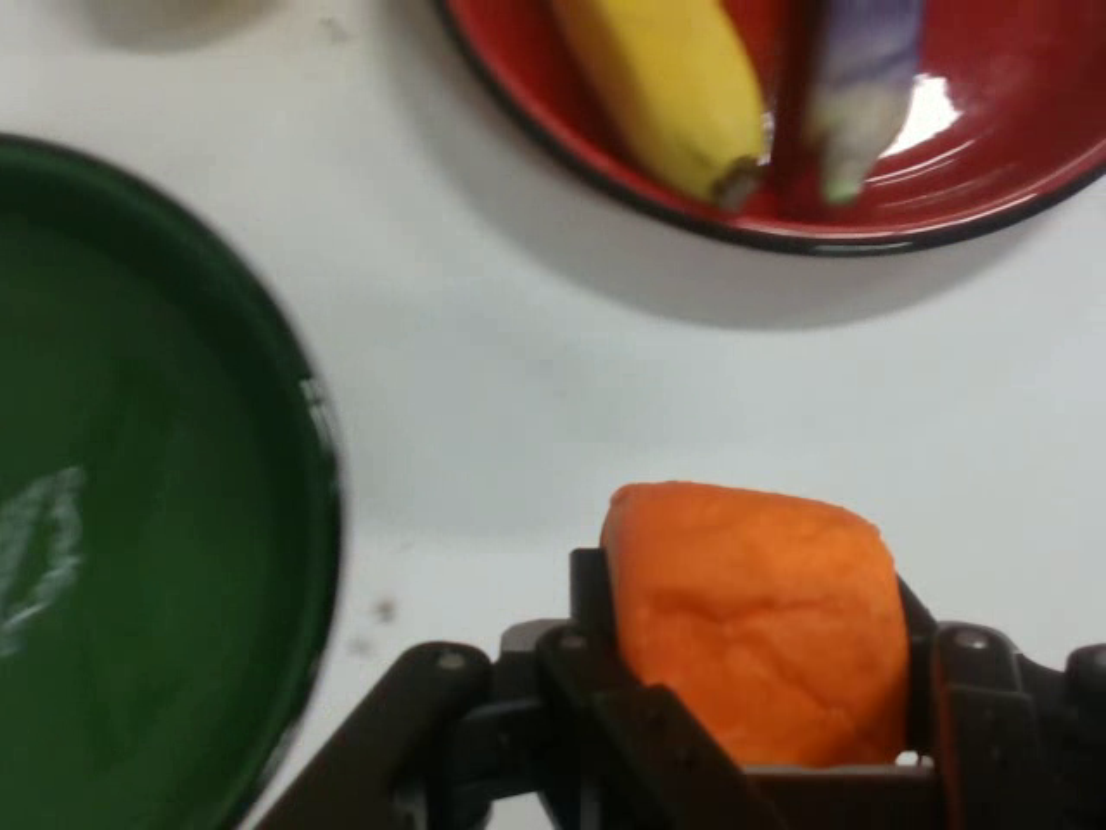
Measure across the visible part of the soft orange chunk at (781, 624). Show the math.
Actual span ≈ 3.9 cm
Endpoints: (615, 620), (907, 628)
Apparent span = √((907 - 615)² + (628 - 620)²) = 292 px
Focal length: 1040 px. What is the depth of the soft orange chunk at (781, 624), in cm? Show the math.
Distance = focal length · actual span / apparent span = 1040 · 3.9 / 292 = 13.9 cm
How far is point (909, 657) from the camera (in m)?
0.143
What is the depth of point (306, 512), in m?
0.280
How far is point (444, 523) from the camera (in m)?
0.301
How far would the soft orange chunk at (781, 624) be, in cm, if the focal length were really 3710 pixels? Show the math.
Distance = focal length · actual span / apparent span = 3710 · 3.9 / 292 = 49.6 cm
